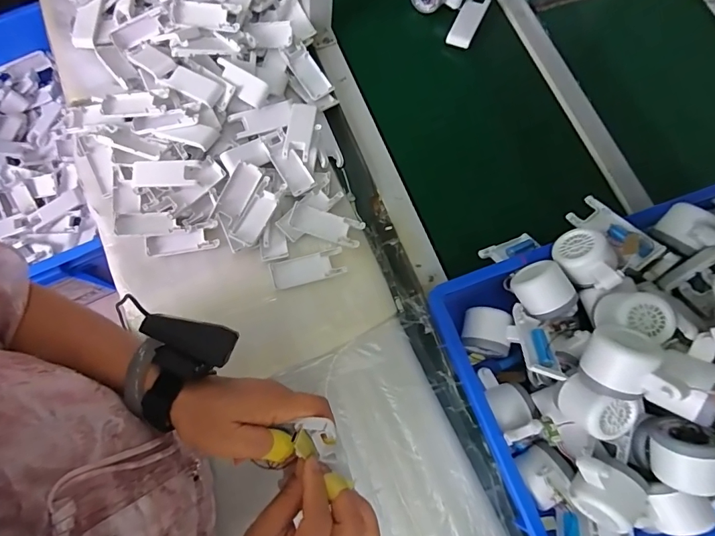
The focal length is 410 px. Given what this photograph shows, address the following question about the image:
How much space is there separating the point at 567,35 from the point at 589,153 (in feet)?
0.774

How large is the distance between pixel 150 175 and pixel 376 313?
1.229 ft

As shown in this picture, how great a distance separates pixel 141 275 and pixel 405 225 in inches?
15.14

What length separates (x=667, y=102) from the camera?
2.600 ft

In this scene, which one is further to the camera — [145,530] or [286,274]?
[286,274]

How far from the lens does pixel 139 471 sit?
273 mm

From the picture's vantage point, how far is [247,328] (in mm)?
542

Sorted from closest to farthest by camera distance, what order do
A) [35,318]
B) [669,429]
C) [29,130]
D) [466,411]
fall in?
[35,318] < [669,429] < [466,411] < [29,130]

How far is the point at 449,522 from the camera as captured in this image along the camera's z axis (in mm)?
527

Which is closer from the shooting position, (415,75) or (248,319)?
(248,319)

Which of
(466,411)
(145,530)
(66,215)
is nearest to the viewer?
(145,530)

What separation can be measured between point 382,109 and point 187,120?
430mm

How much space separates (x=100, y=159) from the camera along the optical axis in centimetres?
57.0

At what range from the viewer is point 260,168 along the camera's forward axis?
58.5cm

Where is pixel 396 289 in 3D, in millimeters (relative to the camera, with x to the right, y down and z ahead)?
(53, 30, 606)

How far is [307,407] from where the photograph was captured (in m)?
0.314

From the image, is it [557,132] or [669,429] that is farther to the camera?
[557,132]

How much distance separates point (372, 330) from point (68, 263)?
0.478 metres

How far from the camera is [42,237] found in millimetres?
660

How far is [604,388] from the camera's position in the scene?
437 mm

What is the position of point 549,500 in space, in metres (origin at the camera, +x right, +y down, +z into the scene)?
(0.208, 0.255, 0.483)

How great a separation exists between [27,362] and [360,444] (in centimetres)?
40.0

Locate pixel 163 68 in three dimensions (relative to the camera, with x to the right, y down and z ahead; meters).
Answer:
(-0.289, -0.296, 0.584)
